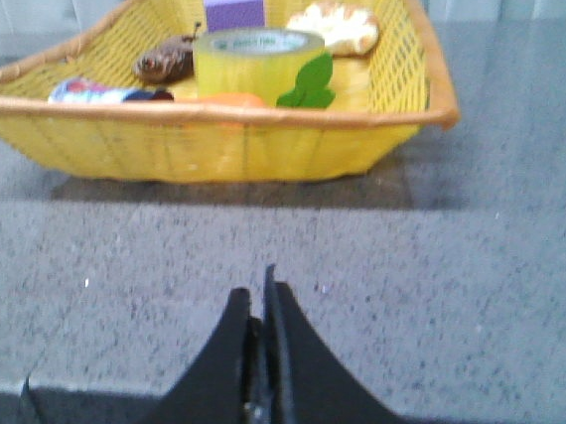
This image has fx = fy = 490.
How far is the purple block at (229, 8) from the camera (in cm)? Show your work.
Real size ≈ 5.8 cm
Endpoints: (206, 11), (263, 4)
Size in the image = sqrt((263 - 206)^2 + (11 - 4)^2) = 57 px
Depth = focal length * real size / size in the image = 490 * 5.8 / 57 = 49.9 cm
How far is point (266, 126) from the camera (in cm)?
25.6
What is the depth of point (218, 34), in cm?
43.6
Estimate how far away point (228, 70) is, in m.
0.372
